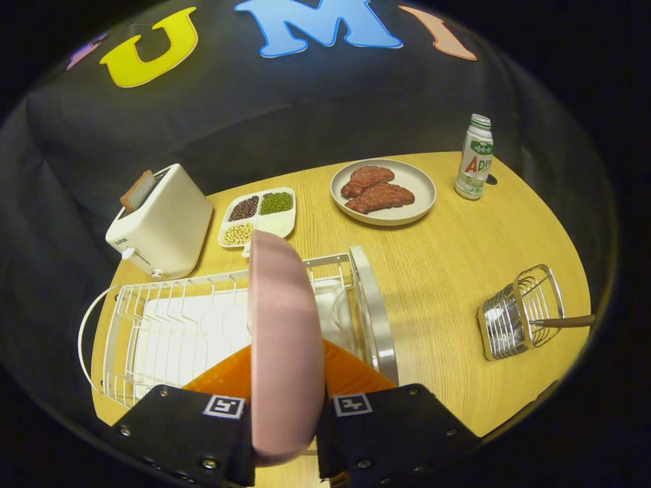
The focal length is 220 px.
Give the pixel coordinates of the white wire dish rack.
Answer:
(170, 325)

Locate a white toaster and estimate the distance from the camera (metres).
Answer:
(163, 220), 0.285 metres

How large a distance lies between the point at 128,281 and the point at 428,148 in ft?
3.04

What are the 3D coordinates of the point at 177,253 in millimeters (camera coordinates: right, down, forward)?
(-249, 16, 316)

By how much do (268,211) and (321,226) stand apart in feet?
0.37

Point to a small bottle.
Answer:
(475, 157)

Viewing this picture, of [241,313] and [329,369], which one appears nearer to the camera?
[329,369]

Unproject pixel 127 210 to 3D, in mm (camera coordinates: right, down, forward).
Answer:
(-339, -74, 268)

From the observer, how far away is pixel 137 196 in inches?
11.23

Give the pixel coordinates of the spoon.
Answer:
(563, 321)

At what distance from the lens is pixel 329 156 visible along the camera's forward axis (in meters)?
0.57

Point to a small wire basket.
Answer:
(519, 313)

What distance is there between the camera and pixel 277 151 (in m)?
0.54

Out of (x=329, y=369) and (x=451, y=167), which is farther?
(x=451, y=167)

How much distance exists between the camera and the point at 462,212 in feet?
1.20

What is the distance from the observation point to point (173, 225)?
1.025 feet

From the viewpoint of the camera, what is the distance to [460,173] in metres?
0.36

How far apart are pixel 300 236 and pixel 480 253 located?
12.24 inches

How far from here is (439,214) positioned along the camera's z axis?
373 millimetres

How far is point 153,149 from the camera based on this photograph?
1.404 feet

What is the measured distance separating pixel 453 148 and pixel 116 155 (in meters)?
1.04

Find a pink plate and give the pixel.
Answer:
(284,339)
